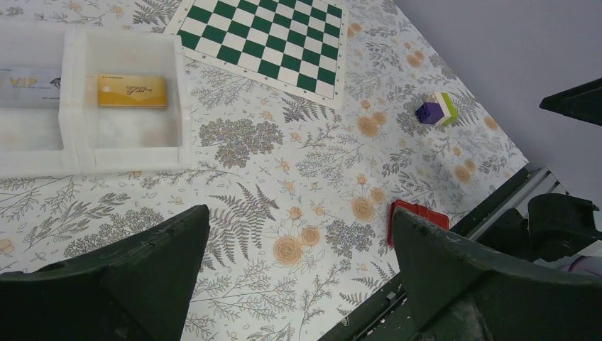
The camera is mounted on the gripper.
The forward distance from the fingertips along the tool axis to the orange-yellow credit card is 0.282 meters.
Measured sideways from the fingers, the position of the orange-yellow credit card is 0.246 meters left.
